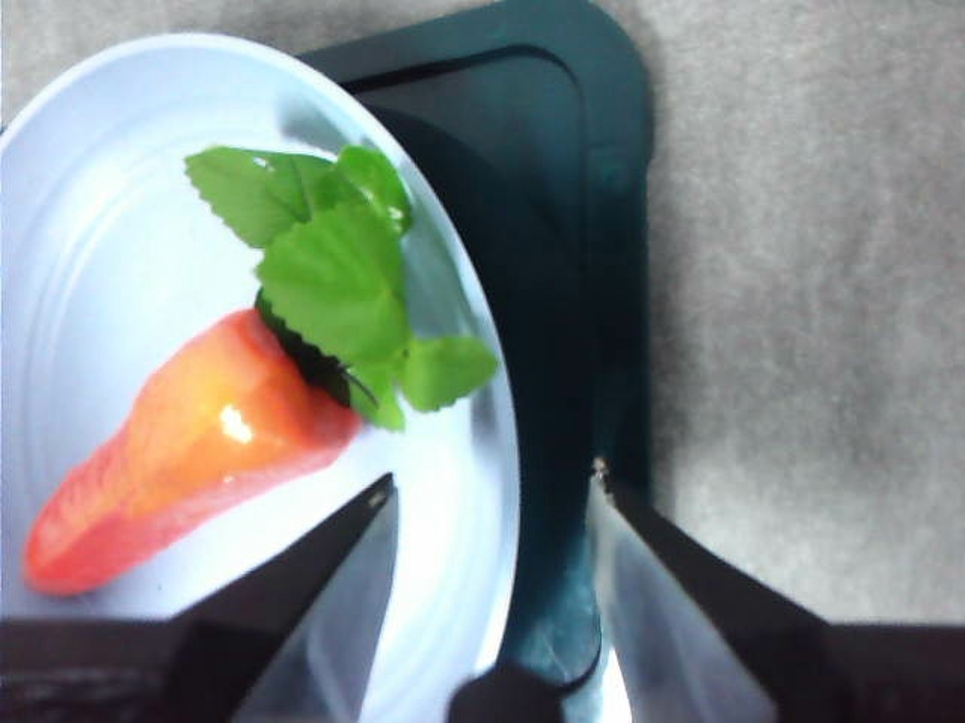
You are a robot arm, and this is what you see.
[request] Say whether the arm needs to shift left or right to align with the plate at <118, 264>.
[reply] Going by the photo, left.
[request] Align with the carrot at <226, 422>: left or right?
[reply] I'm going with left.
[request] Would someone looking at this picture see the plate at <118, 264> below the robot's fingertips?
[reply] No.
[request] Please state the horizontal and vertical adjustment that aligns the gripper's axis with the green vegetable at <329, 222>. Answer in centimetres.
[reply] It's 2.7 centimetres to the left and 5.3 centimetres up in the gripper's frame.
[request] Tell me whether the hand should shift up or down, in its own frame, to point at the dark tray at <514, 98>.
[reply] In the gripper frame, the vertical direction toward the dark tray at <514, 98> is up.
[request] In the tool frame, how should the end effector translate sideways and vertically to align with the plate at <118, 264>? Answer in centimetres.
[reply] To center the plate at <118, 264> on the tool axis, the gripper moves 11.0 centimetres to the left and 2.6 centimetres up.
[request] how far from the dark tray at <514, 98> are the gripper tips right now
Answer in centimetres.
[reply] It measures 9.0 centimetres.
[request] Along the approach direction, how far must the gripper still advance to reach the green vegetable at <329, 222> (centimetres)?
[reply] 0.5 centimetres along the approach axis.
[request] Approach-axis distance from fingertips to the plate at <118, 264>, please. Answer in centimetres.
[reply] Estimated 9.1 centimetres.
